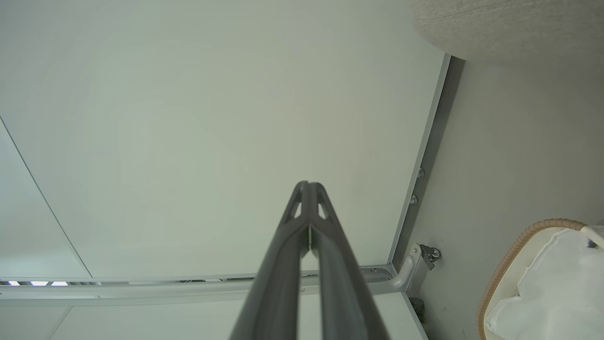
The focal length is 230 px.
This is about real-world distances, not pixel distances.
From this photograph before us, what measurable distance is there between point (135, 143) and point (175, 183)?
0.494 ft

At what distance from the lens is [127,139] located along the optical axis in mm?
599

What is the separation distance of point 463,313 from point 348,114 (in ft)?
2.11

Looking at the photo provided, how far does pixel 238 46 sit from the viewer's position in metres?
0.54

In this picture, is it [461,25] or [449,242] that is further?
[449,242]

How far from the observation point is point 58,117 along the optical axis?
0.55 m

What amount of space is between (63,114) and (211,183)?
0.40 meters

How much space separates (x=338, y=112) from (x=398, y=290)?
2.106 feet

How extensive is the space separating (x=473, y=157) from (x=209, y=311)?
91.8cm

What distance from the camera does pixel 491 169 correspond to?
1.766 feet

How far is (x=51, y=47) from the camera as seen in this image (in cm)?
48.3

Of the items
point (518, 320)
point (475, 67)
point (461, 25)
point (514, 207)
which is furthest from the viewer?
point (475, 67)

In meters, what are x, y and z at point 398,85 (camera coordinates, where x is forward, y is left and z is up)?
(0.610, -0.258, 0.225)

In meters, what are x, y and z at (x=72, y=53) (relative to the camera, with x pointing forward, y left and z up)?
(0.493, 0.519, 0.265)

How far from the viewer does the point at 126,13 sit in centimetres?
47.7

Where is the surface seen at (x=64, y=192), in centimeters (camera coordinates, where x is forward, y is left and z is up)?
(64.2, 68.7, -6.5)

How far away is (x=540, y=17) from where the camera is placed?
0.15 m

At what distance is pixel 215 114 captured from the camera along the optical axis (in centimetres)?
60.1

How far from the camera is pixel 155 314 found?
741 millimetres

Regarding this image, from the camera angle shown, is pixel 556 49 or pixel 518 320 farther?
pixel 518 320

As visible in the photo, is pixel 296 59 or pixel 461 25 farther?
pixel 296 59

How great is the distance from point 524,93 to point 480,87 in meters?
0.12

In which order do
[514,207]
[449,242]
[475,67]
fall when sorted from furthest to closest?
[449,242], [475,67], [514,207]
